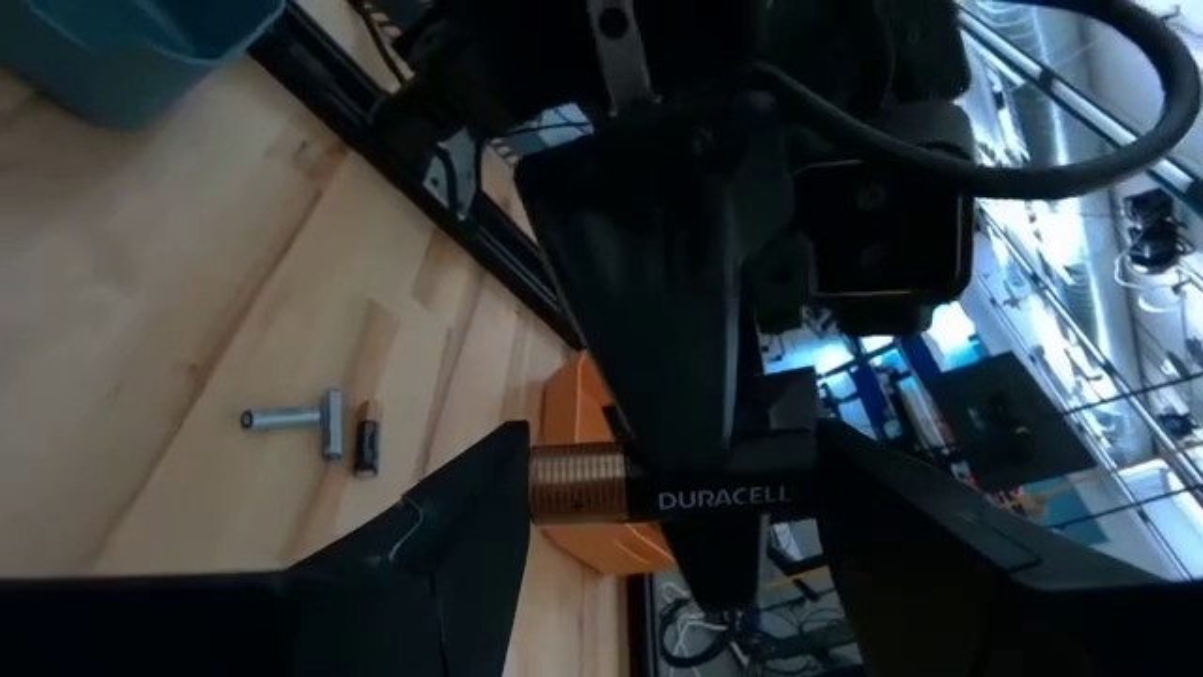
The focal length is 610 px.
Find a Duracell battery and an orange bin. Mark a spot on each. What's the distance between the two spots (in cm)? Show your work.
Duracell battery: pixel (369, 410), depth ≈ 38.3 cm
Orange bin: pixel (621, 548), depth ≈ 47.7 cm
Offset in the image plane ≈ 19.8 cm
Depth offset = 47.7 − 38.3 = 9.4 cm
Straight-line distance = √(offset in the image plane² + depth offset²) = √(19.8² + 9.4²) = 21.9 cm
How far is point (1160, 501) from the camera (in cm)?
375.5
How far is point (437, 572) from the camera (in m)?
0.061
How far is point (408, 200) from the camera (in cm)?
53.0
